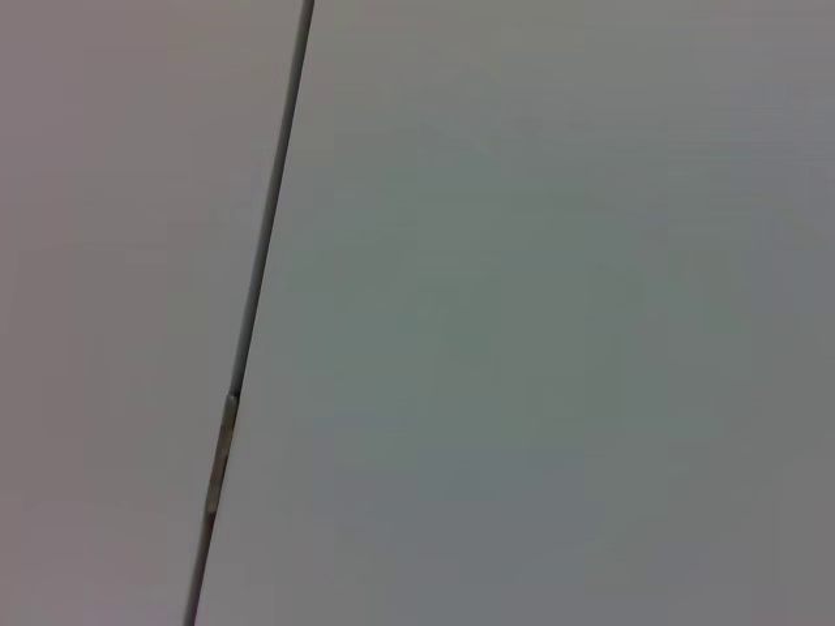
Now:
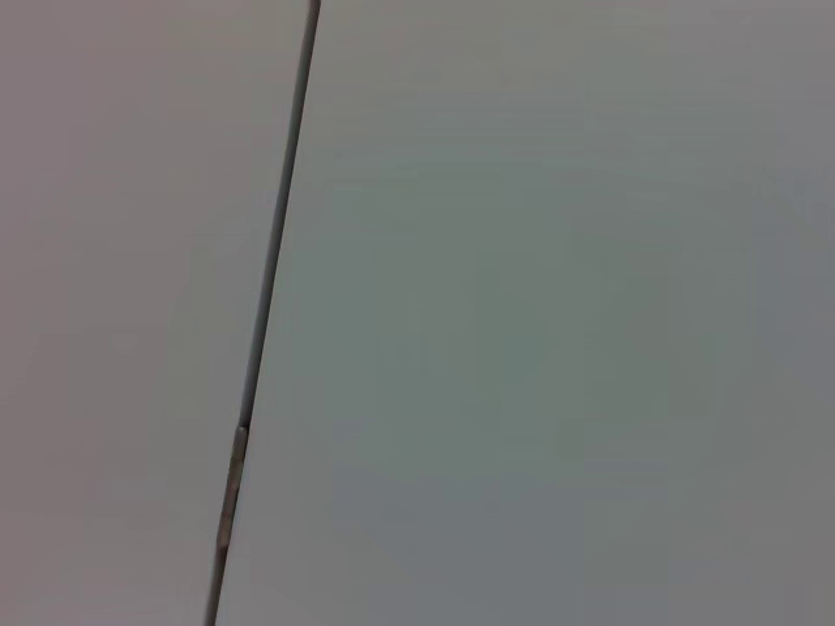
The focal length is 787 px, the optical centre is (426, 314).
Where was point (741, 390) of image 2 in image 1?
[725, 372]
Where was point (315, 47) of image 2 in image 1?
[315, 20]
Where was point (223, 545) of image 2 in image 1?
[211, 512]
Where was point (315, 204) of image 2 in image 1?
[310, 176]
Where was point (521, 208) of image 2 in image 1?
[514, 186]
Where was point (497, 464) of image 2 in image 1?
[483, 439]
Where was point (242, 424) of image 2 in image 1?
[232, 393]
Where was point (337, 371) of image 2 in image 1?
[328, 342]
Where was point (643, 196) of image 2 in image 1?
[635, 177]
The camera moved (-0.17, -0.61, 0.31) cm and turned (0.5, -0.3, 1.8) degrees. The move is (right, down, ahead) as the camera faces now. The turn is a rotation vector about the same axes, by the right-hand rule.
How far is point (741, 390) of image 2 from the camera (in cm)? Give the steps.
In image 1: (725, 372)
Lens distortion: small
Corrected for the turn = (725, 372) rotated by (-0.5, 0.3, -1.8) degrees = (732, 370)
Disparity in y = 370 − 390 = -20 px
Pixels from centre = 370 − 314 = 56 px
Depth = (focal length × move down − pixels from centre × move ahead) ÷ disparity = (787 × (-0.61) − 56 × 0.31) ÷ (-20) = (-480.07 − 17.36) ÷ (-20) = -497.43 ÷ (-20) = 24.9 cm
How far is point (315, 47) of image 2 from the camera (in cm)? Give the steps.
In image 1: (315, 20)
Lens distortion: small
Corrected for the turn = (315, 20) rotated by (-0.5, 0.3, -1.8) degrees = (311, 32)
Disparity in y = 32 − 47 = -15 px
Pixels from centre = 32 − 314 = -282 px
Depth = (focal length × move down − pixels from centre × move ahead) ÷ disparity = (787 × (-0.61) − (-282) × 0.31) ÷ (-15) = (-480.07 − (-87.42)) ÷ (-15) = -392.65 ÷ (-15) = 26.2 cm
